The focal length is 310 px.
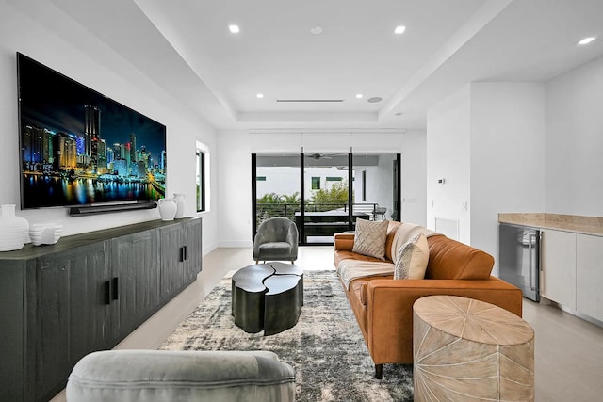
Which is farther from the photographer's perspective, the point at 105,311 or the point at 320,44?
the point at 320,44

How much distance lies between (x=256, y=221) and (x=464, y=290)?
5641mm

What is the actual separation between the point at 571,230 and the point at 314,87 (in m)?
3.67

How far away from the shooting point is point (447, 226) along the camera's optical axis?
473cm

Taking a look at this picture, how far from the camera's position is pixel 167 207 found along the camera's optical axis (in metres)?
3.85

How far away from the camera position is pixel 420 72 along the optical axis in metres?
4.12

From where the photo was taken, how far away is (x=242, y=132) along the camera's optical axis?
7016mm

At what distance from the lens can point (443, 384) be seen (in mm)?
1540

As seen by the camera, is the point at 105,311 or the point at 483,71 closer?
the point at 105,311

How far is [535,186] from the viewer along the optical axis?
4074mm

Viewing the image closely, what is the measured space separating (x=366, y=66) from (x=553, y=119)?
8.04 feet

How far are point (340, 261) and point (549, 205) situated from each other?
286 centimetres

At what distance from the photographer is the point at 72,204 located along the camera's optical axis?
8.39ft

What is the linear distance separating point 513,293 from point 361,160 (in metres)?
5.58

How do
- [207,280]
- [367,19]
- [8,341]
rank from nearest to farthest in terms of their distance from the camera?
[8,341] < [367,19] < [207,280]

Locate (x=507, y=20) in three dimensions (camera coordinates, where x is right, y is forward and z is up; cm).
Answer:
(173, 261, 152)

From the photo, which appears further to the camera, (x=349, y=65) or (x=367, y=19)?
(x=349, y=65)

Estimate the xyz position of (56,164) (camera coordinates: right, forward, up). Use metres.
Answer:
(-1.88, 2.37, 0.28)

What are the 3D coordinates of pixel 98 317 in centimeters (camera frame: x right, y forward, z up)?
(-146, 224, -84)

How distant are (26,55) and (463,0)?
3.42 m

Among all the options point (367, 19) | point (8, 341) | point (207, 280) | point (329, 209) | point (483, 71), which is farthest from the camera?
point (329, 209)

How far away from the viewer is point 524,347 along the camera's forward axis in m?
1.44

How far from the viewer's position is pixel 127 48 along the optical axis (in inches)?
118
